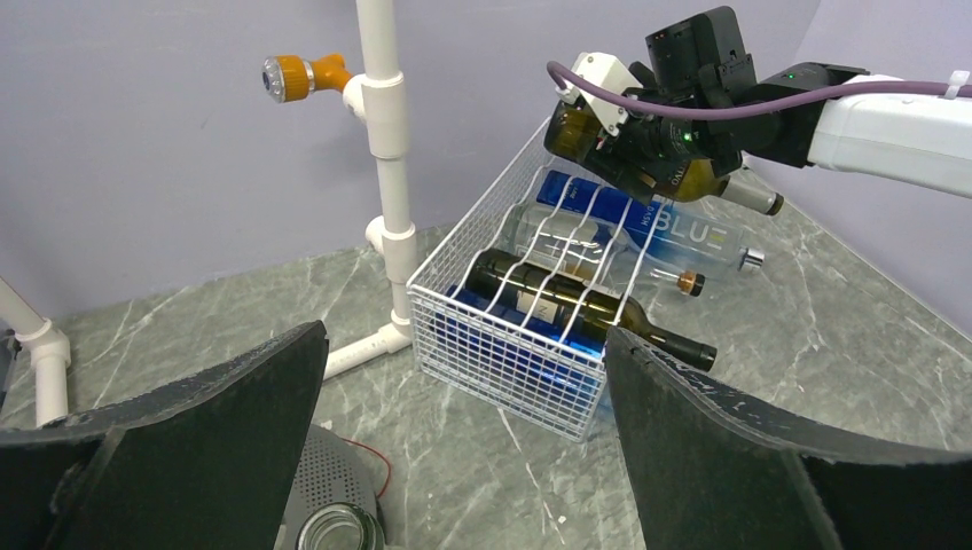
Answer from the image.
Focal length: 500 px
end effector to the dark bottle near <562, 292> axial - 25 centimetres
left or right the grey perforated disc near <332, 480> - left
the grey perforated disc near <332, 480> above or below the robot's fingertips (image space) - below
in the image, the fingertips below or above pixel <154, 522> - above
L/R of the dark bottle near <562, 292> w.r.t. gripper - right
